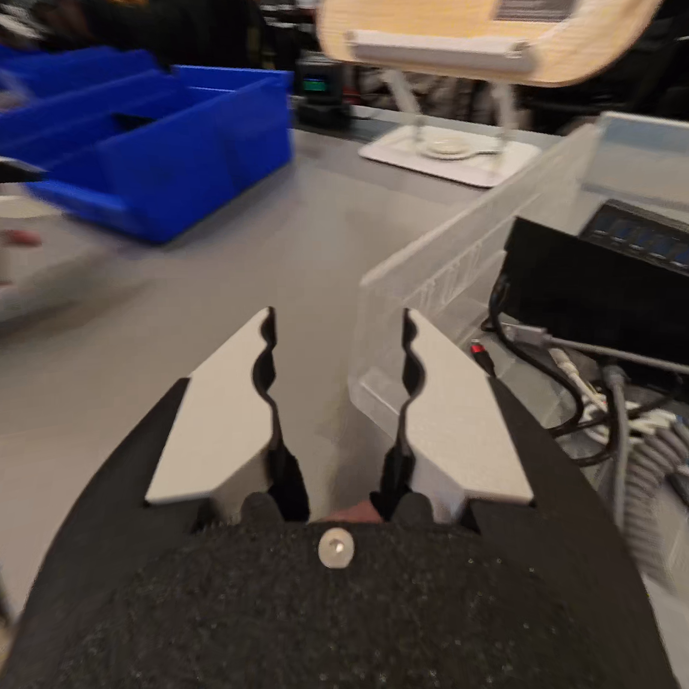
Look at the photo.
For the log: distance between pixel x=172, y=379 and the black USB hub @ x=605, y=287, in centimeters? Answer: 28.4 cm.
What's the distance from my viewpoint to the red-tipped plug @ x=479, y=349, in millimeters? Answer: 212 mm.
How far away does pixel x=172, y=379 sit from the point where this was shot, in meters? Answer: 0.219 m.
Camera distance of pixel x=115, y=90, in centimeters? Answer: 39.8 cm.
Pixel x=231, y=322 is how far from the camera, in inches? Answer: 9.9 in.
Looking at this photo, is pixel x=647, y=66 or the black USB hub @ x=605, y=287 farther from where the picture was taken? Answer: Pixel x=647, y=66.
